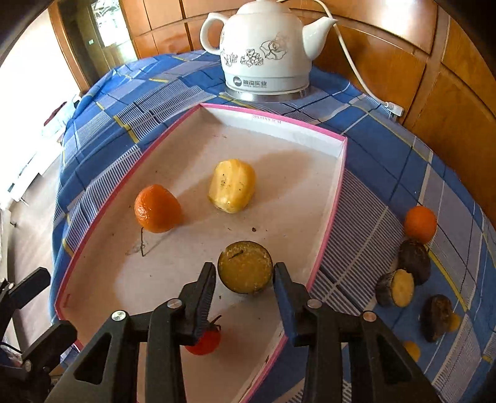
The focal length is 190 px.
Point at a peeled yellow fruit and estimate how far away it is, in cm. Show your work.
Pixel: (231, 191)
Edge pixels: (225, 211), (240, 160)
Size in the image = √((240 − 225)² + (211 − 160)²) = 53 px
Actual size ≈ 4.4 cm
Depth = focal length × actual size ÷ size in the image = 190 × 4.4 ÷ 53 = 15.8 cm
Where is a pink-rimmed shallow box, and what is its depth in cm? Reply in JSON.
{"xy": [297, 158], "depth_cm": 18.9}
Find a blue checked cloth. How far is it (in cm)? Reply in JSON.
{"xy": [393, 172], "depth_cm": 18.2}
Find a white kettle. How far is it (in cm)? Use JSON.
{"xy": [259, 58], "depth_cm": 19.3}
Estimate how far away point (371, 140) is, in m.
0.206
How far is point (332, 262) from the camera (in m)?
0.144
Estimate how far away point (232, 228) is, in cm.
16.0
